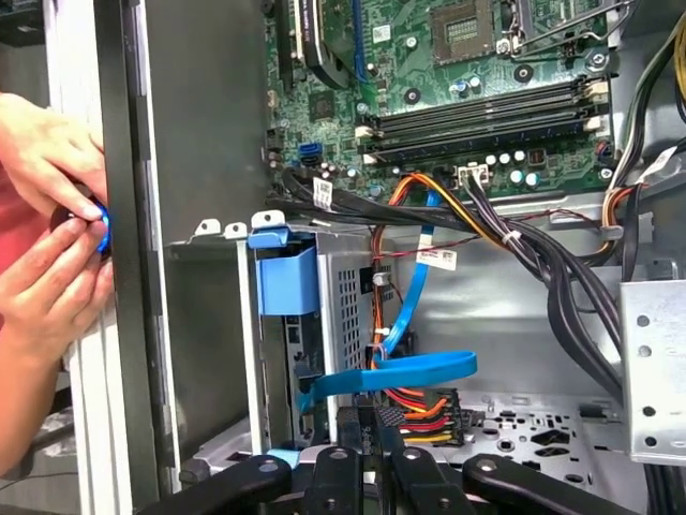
- Depth reading at the blue bracket @ 287,281? Round it.
- Approximately 0.19 m
- Depth reading at the point at 671,207? Round it.
- Approximately 0.18 m
- Work out how far the point at 370,142 is from the camera's viewpoint. Round it.
- Approximately 0.32 m
- Distance, the point at 671,207 to the blue bracket @ 287,281? Round it.
- Approximately 0.17 m
- So how far away from us is the point at 508,37 in this picture? Round it.
- Approximately 0.28 m
- Distance, the point at 83,263 to the point at 102,294? Round it.
- Approximately 0.04 m
